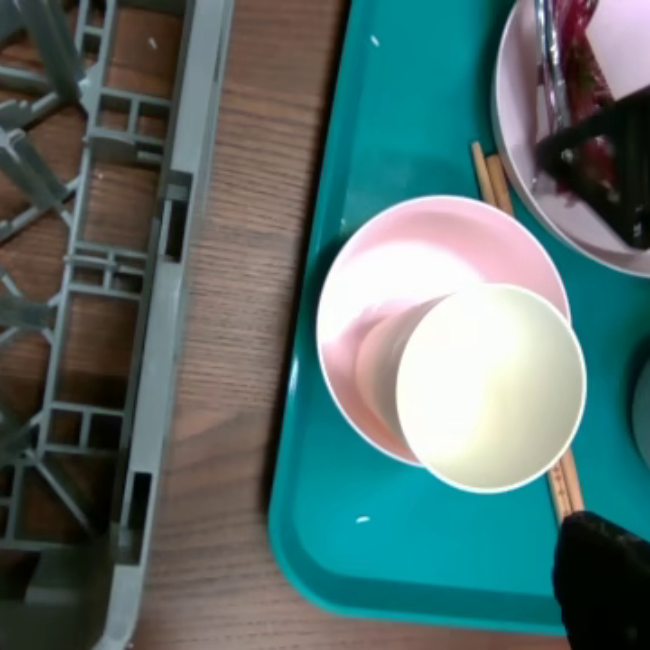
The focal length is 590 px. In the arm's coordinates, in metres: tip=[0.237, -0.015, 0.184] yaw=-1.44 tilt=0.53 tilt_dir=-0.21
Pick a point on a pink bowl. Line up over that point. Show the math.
Pink bowl: pixel (443, 242)
Going straight down, the gripper lands at: (200, 411)
Offset right in the picture: about 0.110 m
Offset up in the picture: about 0.080 m
Picture right, in the arm's axes = (cos(yaw), sin(yaw)) = (cos(-1.44), sin(-1.44)) = (0.130, -0.991)
Picture up, in the arm's axes = (-sin(yaw), cos(yaw)) = (0.991, 0.130)
Move = offset right * picture right + offset up * picture up = 0.110 * (0.130, -0.991) + 0.080 * (0.991, 0.130) = (0.094, -0.099) m
Target = tip + move = (0.237, -0.015) + (0.094, -0.099) = (0.331, -0.114) m
Length of the move = sqrt(0.094^2 + (-0.099)^2) = 0.137 m
Already lined up (within 0.02 m)? 0.137 >= 0.02, so no
